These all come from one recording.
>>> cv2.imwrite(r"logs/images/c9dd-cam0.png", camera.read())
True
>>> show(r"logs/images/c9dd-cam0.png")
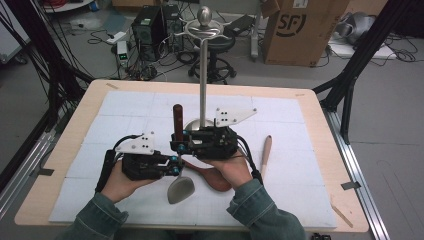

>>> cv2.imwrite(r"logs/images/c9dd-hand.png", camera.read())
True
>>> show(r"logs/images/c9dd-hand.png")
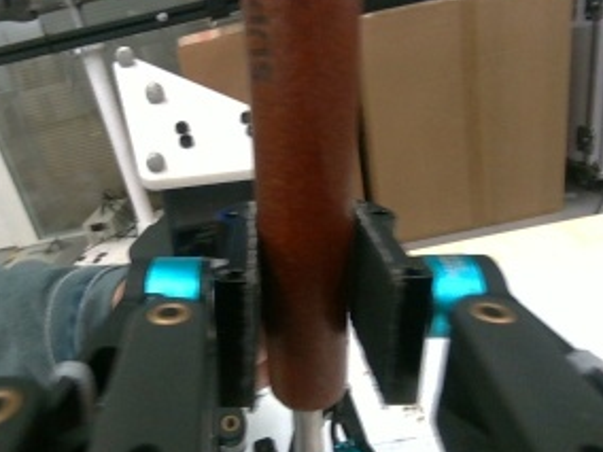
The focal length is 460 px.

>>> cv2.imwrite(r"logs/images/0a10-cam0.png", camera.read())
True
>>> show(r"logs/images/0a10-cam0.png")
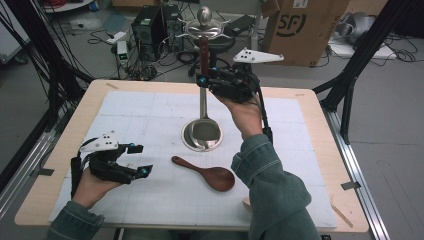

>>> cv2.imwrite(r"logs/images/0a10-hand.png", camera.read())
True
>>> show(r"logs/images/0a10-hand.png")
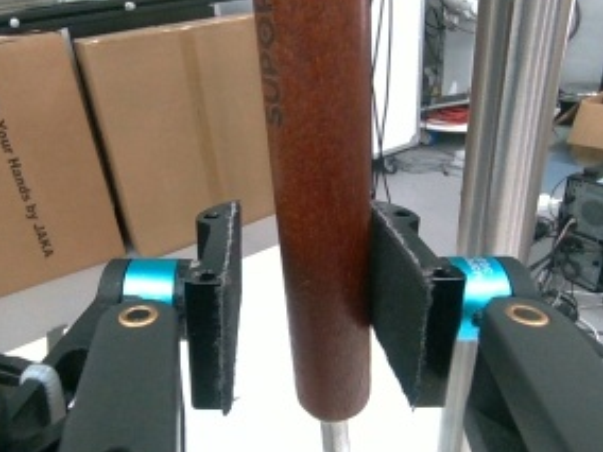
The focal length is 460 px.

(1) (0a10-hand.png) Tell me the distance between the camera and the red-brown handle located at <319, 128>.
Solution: The red-brown handle located at <319, 128> appears at a camera distance of 8 cm.
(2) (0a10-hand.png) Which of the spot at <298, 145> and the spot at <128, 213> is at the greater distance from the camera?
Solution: Of the spot at <298, 145> and the spot at <128, 213>, the one with the larger depth is the spot at <128, 213>.
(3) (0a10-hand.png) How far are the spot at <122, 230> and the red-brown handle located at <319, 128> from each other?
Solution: The estimated distance from the red-brown handle located at <319, 128> to the spot at <122, 230> is 206 cm.
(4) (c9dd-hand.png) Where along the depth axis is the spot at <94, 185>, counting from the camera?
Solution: The picture puts the spot at <94, 185> at a depth of 260 cm.
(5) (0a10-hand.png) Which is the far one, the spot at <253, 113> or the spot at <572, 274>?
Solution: Comparing the spot at <572, 274> and the spot at <253, 113>, the more distant object is the spot at <253, 113>.
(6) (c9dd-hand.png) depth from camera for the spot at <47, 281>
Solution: The spot at <47, 281> is at a depth of 32 cm.
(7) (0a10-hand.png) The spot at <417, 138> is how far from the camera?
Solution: From the look of it, the spot at <417, 138> is 270 cm from the camera.
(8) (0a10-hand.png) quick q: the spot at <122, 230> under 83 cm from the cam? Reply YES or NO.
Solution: NO
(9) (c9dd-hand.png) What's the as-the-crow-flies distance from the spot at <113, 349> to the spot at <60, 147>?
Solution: As the crow flies, the spot at <113, 349> to the spot at <60, 147> is 281 cm.
